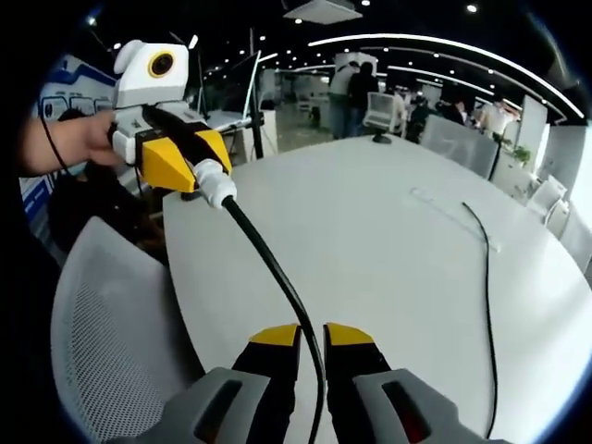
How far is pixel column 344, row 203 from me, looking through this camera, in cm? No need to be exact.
43 cm
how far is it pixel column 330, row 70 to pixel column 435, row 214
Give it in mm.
4472 mm
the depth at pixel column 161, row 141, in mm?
94 mm
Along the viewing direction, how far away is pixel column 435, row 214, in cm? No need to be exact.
40 cm
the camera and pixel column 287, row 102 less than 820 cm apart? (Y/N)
Y
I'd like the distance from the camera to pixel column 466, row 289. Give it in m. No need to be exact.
0.24 m
